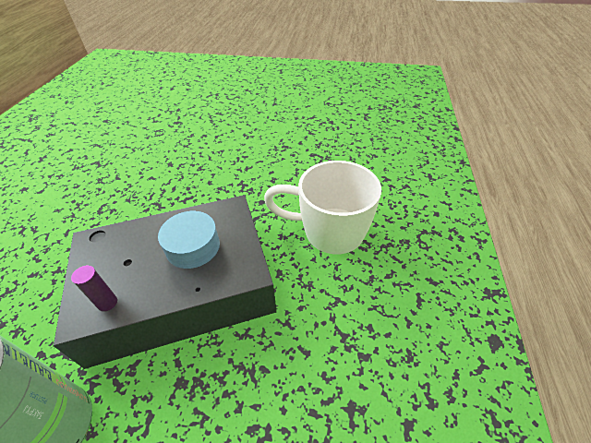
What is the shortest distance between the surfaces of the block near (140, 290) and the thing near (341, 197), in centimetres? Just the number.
2.1
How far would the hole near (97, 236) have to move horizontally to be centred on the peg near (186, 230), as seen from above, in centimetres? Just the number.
10.2
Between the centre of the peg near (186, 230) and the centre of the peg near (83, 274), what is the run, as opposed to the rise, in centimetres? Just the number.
8.7
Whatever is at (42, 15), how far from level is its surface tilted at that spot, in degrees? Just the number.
90
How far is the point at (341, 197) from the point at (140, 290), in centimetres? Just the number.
24.7
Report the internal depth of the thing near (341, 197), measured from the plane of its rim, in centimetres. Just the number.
6.8
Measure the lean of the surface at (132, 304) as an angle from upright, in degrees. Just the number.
90
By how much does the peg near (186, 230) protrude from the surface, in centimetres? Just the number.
2.4
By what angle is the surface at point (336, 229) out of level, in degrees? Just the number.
86
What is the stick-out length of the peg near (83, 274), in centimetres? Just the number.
4.4
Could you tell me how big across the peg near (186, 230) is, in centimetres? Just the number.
5.3
